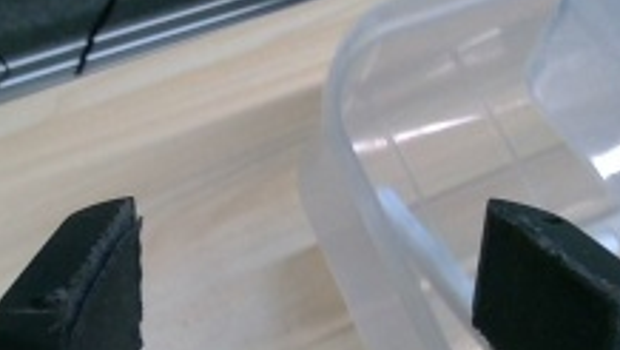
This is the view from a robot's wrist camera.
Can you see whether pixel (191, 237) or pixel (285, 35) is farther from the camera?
pixel (285, 35)
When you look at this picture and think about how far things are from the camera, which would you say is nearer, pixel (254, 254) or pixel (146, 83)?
pixel (254, 254)
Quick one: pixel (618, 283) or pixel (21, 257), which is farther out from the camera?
pixel (21, 257)
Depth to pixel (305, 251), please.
29.8 centimeters
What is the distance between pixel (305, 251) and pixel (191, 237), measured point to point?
5.5 centimeters
